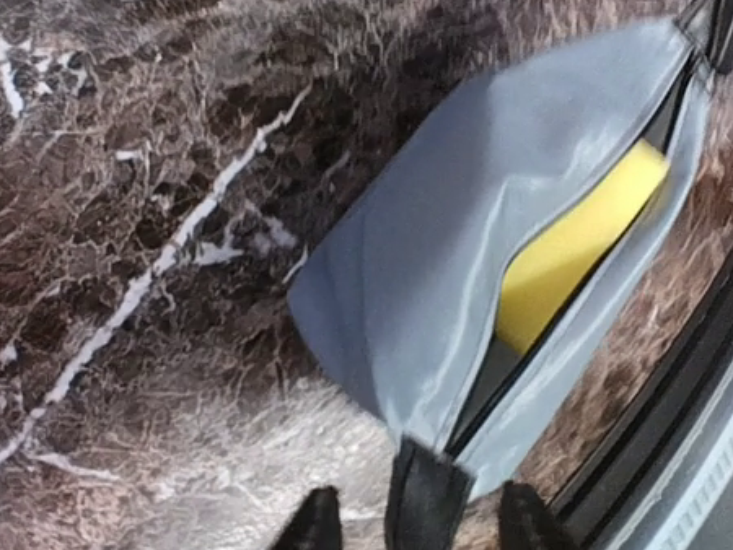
### For a person standing opposite the camera and facing it, which side of the yellow block at pixel (548, 269) is the grey pouch on from their point of view, left or right?
right

### An arrow drawn on the photo from the yellow block at pixel (548, 269) to the grey pouch points which way horizontally, right or left?
left

